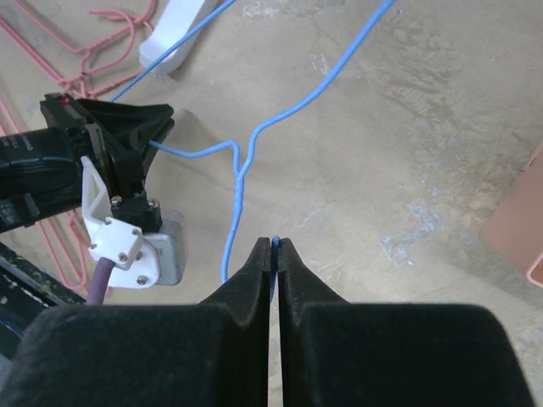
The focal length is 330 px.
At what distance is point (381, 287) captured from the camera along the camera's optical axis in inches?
12.30

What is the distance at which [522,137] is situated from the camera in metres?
0.262

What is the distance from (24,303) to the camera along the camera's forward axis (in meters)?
0.424

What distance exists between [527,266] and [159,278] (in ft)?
0.715

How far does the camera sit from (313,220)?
0.316 metres

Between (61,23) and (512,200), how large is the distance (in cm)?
45.4

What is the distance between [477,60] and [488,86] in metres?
0.022

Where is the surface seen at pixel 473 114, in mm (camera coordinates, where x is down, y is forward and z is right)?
(-76, 268, 160)

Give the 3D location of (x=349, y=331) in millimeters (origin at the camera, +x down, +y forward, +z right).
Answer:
(12, 33, 7)

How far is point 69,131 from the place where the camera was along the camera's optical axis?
183 mm

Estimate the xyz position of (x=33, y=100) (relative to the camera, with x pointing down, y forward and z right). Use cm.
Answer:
(-12.0, 36.7, -27.2)

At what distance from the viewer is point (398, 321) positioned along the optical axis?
3.3cm

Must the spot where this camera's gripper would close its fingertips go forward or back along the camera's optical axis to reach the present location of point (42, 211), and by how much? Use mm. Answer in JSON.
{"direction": "forward", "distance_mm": 56}

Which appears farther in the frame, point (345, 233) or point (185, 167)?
point (185, 167)

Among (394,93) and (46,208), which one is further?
(394,93)

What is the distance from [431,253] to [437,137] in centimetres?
10.2

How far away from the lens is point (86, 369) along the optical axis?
0.031 metres

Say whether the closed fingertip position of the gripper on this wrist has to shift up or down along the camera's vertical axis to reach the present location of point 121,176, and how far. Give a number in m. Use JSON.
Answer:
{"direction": "up", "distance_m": 0.035}

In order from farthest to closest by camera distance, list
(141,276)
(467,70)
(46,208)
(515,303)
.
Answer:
(515,303), (467,70), (46,208), (141,276)

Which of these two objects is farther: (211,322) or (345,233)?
(345,233)

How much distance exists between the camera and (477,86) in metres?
0.263

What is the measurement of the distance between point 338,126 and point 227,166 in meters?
0.111

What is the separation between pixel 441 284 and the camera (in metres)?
0.298

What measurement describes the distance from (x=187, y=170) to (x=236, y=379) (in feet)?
1.010

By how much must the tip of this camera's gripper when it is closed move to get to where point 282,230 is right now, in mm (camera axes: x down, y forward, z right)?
(6, 176, 6)

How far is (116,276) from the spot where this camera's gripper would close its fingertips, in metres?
0.097

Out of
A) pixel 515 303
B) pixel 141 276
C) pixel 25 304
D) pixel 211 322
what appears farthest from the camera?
pixel 25 304
